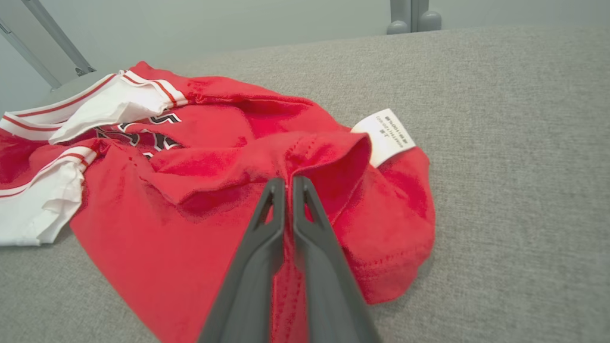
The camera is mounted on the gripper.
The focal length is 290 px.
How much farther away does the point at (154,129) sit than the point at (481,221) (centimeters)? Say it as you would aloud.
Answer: Eight centimetres.
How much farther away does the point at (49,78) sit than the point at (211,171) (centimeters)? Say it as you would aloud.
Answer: Sixty-two centimetres.
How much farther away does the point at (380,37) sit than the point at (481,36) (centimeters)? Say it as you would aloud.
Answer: Four centimetres.
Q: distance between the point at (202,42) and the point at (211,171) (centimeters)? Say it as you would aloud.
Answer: Sixty-five centimetres.
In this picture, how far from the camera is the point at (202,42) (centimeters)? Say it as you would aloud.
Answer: Sixty-nine centimetres.
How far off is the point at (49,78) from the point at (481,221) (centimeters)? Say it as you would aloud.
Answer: One hundred eleven centimetres.
